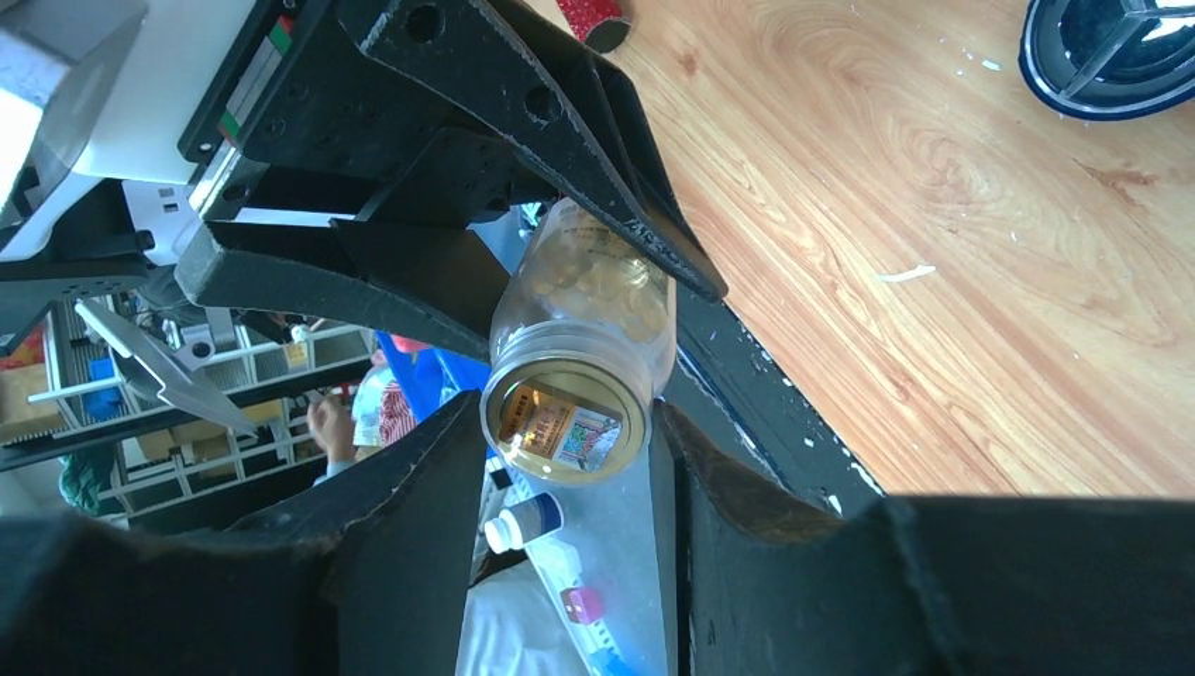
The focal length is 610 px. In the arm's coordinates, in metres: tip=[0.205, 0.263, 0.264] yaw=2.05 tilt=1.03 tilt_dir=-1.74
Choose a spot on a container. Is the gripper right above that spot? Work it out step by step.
Container: at (582, 337)
Where the gripper would land: (567, 407)
Error right in the image ≈ 0.009 m
Error up in the image ≈ 0.021 m
Image right, in the arm's axes = (cos(yaw), sin(yaw)) = (cos(2.05), sin(2.05)) = (-0.461, 0.887)
Image up, in the arm's axes = (-sin(yaw), cos(yaw)) = (-0.887, -0.461)
Move = error right × image right + error up × image up = 0.009 × (-0.461, 0.887) + 0.021 × (-0.887, -0.461) = (-0.023, -0.002) m
New position = tip + move = (0.205, 0.263) + (-0.023, -0.002) = (0.182, 0.261) m
Distance to move = √((-0.023)² + (-0.002)²) = 0.023 m
Lined up (within 0.02 m)? 0.023 ≥ 0.02, so no
